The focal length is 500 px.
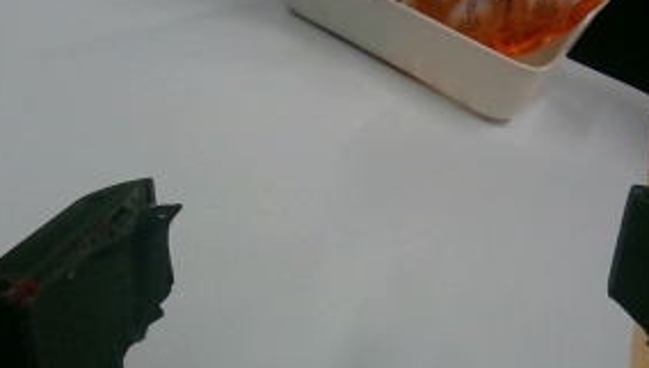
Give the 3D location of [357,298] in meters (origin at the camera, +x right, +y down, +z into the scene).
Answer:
(0.014, 0.049, 0.210)

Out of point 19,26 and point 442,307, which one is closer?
point 442,307

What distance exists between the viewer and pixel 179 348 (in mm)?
173

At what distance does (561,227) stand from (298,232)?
6.40 inches

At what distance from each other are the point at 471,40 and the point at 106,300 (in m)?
0.32

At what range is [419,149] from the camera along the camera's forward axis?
31.2cm

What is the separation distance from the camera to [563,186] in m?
0.32

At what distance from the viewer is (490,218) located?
276 mm

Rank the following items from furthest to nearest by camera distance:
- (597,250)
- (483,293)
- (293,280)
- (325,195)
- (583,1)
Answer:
1. (583,1)
2. (597,250)
3. (325,195)
4. (483,293)
5. (293,280)

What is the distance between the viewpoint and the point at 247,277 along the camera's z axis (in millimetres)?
203

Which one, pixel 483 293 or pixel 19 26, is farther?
pixel 19 26

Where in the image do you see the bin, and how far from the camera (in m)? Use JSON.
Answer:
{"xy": [426, 40], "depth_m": 0.353}

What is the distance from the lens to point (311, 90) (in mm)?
334

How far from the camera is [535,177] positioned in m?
0.32

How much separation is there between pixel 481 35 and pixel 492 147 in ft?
0.27

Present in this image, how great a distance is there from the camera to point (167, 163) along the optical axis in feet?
0.80

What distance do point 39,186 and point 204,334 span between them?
0.10 meters

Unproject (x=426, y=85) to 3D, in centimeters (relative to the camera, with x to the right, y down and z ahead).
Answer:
(7.9, -7.6, 38.2)
